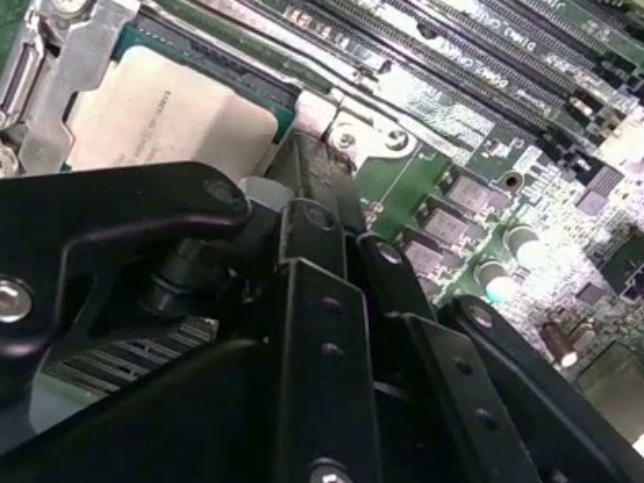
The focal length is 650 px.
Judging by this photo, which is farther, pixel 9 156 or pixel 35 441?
pixel 9 156

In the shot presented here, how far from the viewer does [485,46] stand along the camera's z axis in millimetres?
149

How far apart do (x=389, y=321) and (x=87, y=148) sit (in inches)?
3.36

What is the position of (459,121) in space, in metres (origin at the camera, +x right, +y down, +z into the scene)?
(0.033, -0.029, 0.160)

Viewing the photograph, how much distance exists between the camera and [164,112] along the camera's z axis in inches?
5.69

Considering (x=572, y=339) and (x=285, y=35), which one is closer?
(x=285, y=35)

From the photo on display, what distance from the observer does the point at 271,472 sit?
0.210 feet

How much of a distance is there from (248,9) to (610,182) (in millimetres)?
90

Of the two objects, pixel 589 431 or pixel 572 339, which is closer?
pixel 589 431

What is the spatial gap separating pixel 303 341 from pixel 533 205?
109 millimetres

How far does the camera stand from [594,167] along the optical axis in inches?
5.84

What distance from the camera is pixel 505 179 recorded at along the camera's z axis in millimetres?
169

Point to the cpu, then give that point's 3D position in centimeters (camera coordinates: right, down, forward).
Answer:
(179,115), at (-3.3, -2.9, 14.5)

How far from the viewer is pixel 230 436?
73 millimetres

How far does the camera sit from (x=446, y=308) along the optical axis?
0.123 meters

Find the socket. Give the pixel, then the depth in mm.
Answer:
(58,35), 137 mm

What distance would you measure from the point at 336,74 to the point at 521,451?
3.71 inches

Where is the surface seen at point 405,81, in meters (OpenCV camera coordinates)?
(0.019, -0.038, 0.153)

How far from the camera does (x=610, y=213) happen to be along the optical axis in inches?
6.94
